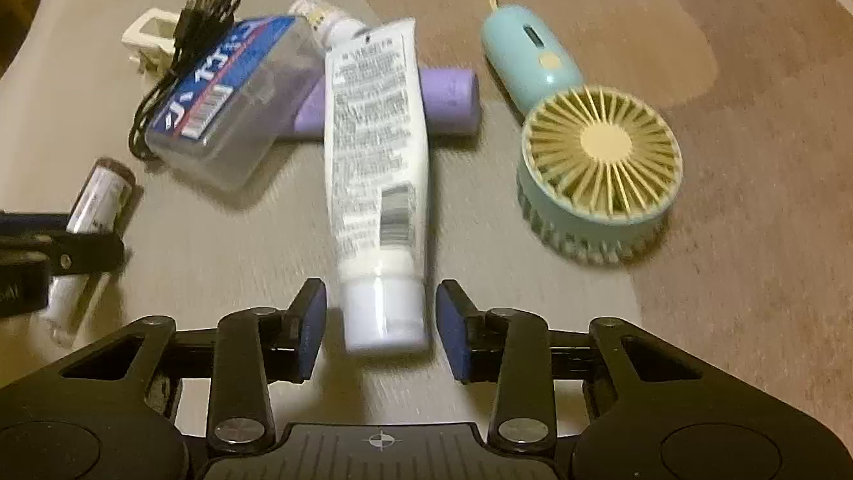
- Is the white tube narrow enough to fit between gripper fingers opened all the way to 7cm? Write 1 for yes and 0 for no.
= 1
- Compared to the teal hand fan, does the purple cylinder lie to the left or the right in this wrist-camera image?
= left
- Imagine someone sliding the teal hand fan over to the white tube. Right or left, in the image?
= left
